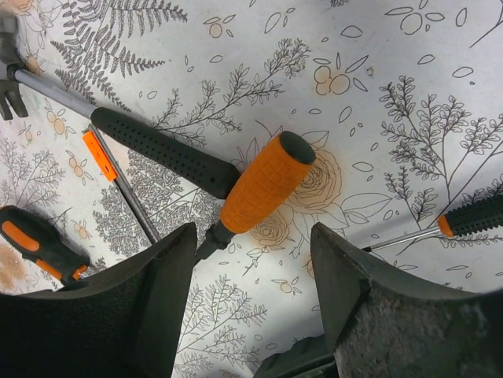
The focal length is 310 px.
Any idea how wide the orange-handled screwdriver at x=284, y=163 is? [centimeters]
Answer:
2.4 centimeters
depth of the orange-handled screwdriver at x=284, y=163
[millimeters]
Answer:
144 millimeters
